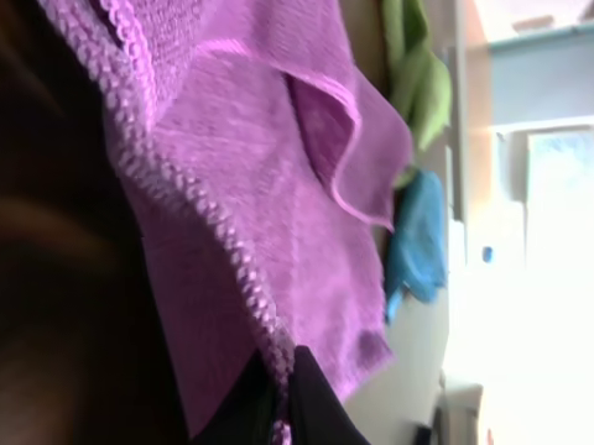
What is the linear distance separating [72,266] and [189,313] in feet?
0.112

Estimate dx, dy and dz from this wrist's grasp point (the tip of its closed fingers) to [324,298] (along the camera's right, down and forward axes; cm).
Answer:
(2.1, 1.1, 14.5)

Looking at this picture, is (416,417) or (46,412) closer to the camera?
(46,412)

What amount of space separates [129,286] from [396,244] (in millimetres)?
299

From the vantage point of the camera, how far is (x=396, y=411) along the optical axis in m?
0.435

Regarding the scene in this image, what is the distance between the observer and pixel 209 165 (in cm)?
15.0

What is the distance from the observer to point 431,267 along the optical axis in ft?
1.404

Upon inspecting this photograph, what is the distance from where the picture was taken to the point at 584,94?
7.619 ft

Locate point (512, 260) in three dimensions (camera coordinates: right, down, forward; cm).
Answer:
(193.6, 33.9, 368.3)

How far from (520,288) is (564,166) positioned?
3.671 ft

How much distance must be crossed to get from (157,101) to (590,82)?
2.852m

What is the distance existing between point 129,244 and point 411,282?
0.326 metres

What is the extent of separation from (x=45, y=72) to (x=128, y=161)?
1.19 inches

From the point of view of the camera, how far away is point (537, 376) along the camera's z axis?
358.2 cm

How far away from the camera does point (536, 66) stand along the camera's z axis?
7.793 feet

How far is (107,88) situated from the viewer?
0.089 metres

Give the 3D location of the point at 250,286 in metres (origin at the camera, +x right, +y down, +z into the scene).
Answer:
(-0.010, 0.014, 0.088)

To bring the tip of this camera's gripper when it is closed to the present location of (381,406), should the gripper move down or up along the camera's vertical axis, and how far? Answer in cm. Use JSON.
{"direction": "down", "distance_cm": 13.8}

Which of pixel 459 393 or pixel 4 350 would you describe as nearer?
pixel 4 350

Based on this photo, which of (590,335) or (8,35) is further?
(590,335)

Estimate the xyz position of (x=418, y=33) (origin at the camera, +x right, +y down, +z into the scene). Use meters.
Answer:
(0.116, -0.181, 0.389)

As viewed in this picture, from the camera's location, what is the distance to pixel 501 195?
3704 millimetres

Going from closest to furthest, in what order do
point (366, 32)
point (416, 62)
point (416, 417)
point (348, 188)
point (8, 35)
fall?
point (8, 35) < point (348, 188) < point (366, 32) < point (416, 62) < point (416, 417)

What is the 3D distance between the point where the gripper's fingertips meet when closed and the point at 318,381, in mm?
24

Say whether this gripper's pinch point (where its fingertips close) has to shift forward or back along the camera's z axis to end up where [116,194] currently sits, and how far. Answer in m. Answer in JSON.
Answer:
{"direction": "forward", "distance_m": 0.018}

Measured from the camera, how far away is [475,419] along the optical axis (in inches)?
136.48

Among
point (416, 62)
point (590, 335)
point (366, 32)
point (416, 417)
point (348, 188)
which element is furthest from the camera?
point (590, 335)
